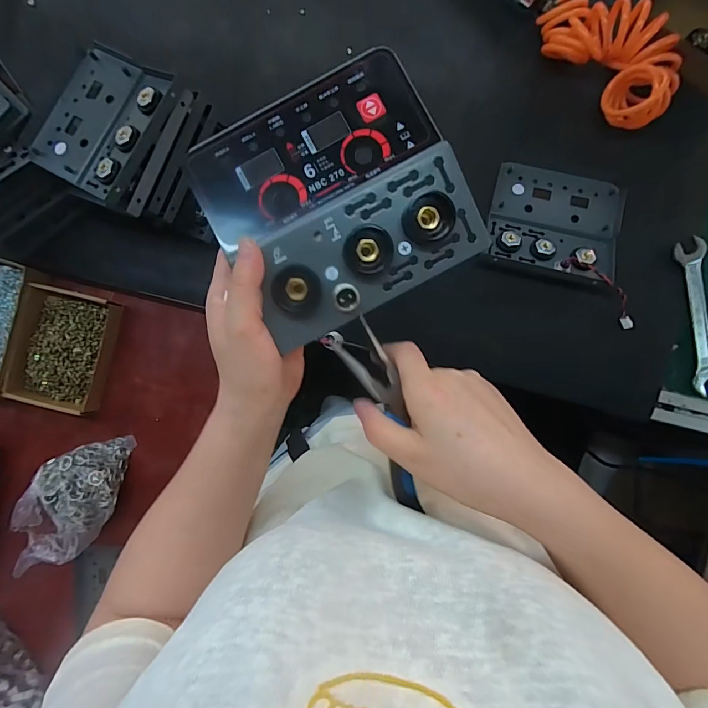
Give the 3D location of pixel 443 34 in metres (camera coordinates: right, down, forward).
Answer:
(0.122, -0.438, 0.533)

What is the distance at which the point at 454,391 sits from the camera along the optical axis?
0.776ft

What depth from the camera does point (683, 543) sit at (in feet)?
2.63

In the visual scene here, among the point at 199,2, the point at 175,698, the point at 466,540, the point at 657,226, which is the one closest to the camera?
the point at 175,698

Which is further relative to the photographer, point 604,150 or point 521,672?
point 604,150

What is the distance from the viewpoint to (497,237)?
50.4cm

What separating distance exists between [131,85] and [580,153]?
0.56 metres

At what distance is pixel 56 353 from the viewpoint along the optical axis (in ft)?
1.88

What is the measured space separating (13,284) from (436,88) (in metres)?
0.70

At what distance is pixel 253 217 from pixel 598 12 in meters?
0.52

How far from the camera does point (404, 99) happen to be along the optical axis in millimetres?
246

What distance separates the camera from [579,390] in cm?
54.6

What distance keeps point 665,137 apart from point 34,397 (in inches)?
37.43

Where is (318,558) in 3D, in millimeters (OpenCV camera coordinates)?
(-19, 105, 203)

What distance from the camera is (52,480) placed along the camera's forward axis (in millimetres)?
534

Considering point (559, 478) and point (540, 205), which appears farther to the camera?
point (540, 205)

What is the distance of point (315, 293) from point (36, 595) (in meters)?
0.76

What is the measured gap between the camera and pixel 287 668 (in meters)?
0.16

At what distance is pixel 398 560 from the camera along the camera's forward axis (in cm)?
20.9

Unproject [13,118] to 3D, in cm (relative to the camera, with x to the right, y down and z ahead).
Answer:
(-39.0, -27.0, 43.2)

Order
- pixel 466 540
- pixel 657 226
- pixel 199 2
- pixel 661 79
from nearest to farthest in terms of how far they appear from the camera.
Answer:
pixel 466 540, pixel 661 79, pixel 657 226, pixel 199 2

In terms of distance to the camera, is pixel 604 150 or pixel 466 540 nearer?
pixel 466 540

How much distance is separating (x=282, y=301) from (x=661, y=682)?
265mm
